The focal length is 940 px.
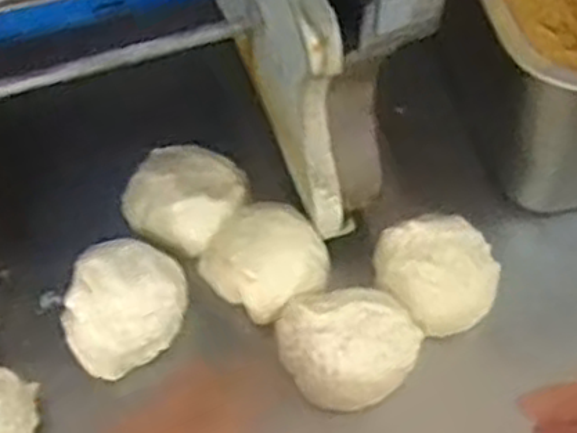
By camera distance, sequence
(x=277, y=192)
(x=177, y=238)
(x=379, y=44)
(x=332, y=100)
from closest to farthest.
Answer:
(x=379, y=44)
(x=332, y=100)
(x=177, y=238)
(x=277, y=192)

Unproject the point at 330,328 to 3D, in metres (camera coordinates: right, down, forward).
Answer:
(0.023, 0.061, 0.511)

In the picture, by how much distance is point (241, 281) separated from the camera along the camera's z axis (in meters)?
0.540

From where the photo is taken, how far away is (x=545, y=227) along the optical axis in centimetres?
58.6

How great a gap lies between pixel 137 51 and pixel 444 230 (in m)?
0.198

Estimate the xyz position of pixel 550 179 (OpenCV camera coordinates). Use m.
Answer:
(0.157, -0.022, 0.562)

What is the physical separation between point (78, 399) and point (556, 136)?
1.032 ft

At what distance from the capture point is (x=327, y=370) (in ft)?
1.666

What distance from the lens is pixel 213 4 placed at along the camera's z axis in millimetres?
671

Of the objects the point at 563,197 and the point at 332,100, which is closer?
the point at 332,100

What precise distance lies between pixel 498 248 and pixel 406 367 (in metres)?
0.122

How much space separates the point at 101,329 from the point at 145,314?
0.025 m

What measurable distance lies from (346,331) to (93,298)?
0.141 m

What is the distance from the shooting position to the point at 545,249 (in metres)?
0.582

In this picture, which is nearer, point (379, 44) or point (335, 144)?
point (379, 44)

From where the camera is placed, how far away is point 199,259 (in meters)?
0.570

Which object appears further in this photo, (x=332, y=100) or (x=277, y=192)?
(x=277, y=192)

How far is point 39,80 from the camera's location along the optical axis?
0.516m

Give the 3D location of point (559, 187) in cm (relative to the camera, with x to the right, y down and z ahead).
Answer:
(16.5, -1.8, 56.9)

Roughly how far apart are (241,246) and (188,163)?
7.0 cm

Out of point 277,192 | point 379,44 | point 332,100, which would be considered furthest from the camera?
point 277,192

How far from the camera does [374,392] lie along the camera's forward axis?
0.512 meters

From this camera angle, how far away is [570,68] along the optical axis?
1.519 ft
